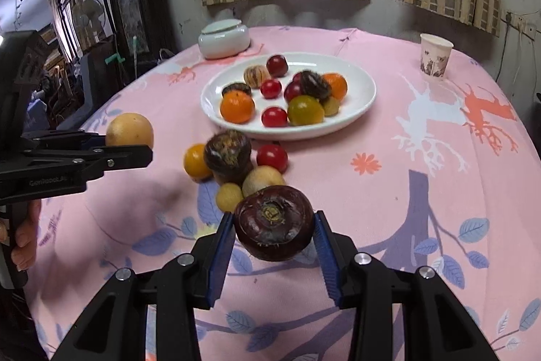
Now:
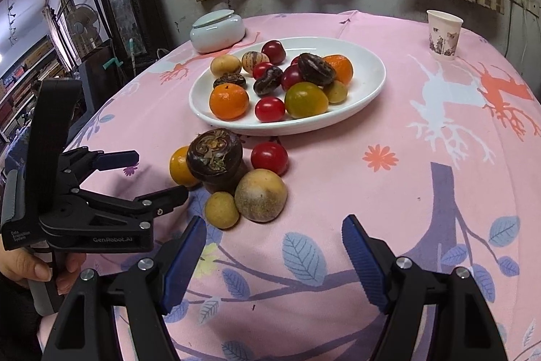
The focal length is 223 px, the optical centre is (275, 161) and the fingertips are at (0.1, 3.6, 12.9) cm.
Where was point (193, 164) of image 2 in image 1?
[211, 158]
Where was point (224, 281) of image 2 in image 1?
[231, 258]
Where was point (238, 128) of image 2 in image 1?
[245, 131]
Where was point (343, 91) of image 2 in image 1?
[335, 105]
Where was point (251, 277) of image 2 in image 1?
[254, 256]
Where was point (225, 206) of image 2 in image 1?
[234, 195]
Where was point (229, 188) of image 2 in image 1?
[237, 180]
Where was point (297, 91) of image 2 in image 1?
[298, 102]
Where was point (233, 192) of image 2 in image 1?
[241, 184]
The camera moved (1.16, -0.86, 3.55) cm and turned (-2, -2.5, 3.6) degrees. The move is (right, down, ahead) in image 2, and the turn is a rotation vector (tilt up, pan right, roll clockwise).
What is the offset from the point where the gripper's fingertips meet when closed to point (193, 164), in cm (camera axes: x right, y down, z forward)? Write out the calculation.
In image 1: (211, 158)
Lens distortion: small
With the camera's turn undone = (211, 158) rotated by (2, 2.5, -3.6) degrees = (221, 154)
Parallax in x = 221 − 193 = 28 px
Pixels from centre = 221 − 275 = -54 px
Depth = (focal length × move right − pixels from centre × move ahead) ÷ parallax = (223 × 1.16 − (-54) × 3.55) ÷ 28 = (258.68 − (-191.7)) ÷ 28 = 450.38 ÷ 28 = 16.1 cm
Right of the camera ≈ -6.2 cm
Down from the camera ≈ 0.3 cm
Offset = (right, down, depth) − fingertips = (-6.2, 0.3, 16.1) − (0.1, 3.6, 12.9) = (-6.3, -3.3, 3.2) cm
Between the fingers? no
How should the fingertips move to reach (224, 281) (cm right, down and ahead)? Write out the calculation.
In image 1: (231, 258)
Lens distortion: too large to triangulate
Depth ≈ 14.1 cm
Right of the camera ≈ -3.7 cm
Down from the camera ≈ 8.7 cm
Offset = (right, down, depth) − fingertips = (-3.7, 8.7, 14.1) − (0.1, 3.6, 12.9) = (-3.8, 5.1, 1.2) cm
Between the fingers? no
